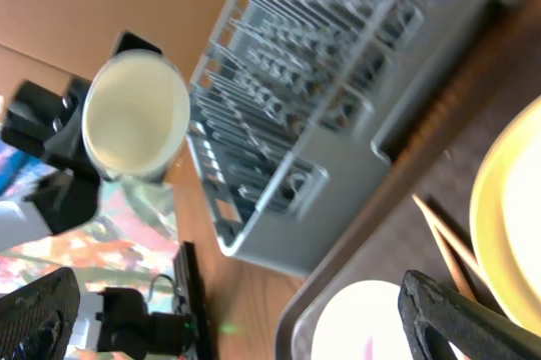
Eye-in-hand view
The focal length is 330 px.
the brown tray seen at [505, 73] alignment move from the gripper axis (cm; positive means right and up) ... +20.5, +4.2
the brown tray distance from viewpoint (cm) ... 24.5
